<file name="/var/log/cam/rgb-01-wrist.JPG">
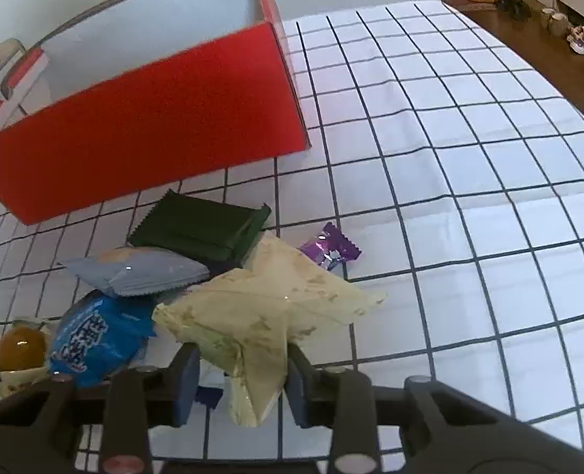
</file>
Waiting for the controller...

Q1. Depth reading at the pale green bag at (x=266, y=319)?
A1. 134 millimeters

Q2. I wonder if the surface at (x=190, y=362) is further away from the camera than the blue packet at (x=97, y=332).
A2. no

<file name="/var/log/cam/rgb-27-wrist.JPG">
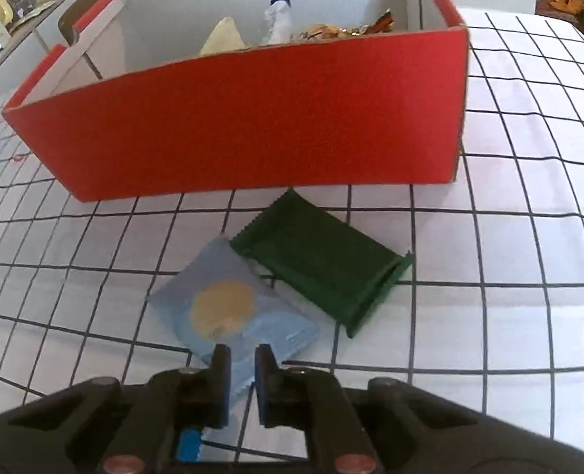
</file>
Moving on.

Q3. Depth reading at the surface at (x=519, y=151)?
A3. 235 millimeters

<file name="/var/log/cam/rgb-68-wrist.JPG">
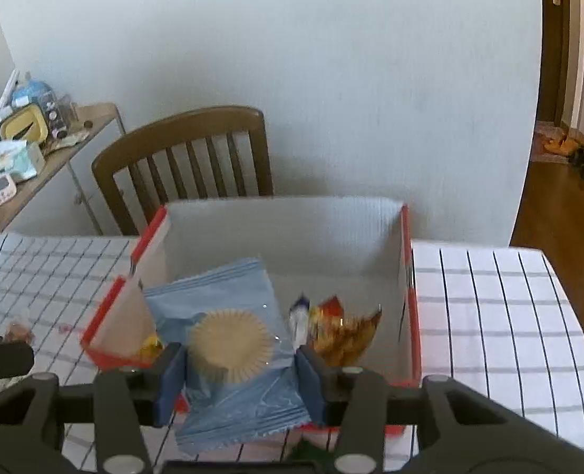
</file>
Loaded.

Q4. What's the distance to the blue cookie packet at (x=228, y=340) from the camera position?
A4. 138 millimeters

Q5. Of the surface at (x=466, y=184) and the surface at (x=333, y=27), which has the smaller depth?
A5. the surface at (x=333, y=27)

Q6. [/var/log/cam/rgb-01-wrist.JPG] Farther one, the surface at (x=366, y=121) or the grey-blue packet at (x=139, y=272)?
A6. the surface at (x=366, y=121)

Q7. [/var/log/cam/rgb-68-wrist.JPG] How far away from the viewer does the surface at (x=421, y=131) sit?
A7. 1080 millimeters

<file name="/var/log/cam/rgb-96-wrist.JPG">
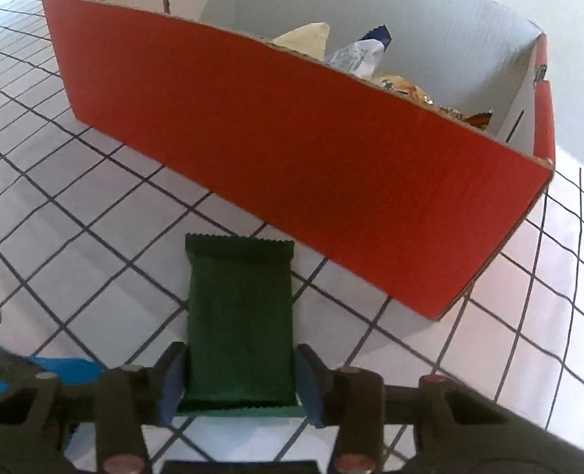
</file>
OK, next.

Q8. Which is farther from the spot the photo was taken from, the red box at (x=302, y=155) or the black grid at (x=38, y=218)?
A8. the black grid

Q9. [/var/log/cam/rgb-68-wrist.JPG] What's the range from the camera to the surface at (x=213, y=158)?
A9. 1025 millimeters

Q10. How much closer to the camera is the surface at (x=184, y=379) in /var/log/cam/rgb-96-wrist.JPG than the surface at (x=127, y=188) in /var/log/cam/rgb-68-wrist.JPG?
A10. 850 millimeters

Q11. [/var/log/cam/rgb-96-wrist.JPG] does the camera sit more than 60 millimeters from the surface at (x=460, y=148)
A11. yes

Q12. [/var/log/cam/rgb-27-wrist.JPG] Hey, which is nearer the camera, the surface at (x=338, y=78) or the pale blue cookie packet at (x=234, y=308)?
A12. the surface at (x=338, y=78)

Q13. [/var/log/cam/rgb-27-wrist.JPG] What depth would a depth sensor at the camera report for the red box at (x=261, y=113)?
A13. 194 millimeters

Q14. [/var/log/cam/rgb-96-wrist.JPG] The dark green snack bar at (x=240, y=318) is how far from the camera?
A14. 151 millimeters

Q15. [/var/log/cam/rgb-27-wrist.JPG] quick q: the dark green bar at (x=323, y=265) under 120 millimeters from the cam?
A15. no

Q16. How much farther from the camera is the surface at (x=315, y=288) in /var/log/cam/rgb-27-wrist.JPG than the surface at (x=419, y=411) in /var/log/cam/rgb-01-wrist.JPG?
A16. 121 millimeters

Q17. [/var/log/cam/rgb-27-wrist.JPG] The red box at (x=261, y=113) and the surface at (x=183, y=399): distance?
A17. 151 millimeters

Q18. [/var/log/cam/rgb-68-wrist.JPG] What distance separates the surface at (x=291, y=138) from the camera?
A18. 1145 millimeters

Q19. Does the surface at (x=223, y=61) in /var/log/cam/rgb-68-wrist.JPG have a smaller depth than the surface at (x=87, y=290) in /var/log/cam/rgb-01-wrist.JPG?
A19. no

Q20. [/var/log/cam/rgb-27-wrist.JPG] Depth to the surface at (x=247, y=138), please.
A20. 212 millimeters

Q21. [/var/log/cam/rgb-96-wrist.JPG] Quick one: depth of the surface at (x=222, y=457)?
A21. 139 millimeters

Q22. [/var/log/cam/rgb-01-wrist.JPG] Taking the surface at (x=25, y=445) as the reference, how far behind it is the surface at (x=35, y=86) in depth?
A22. 298 millimeters

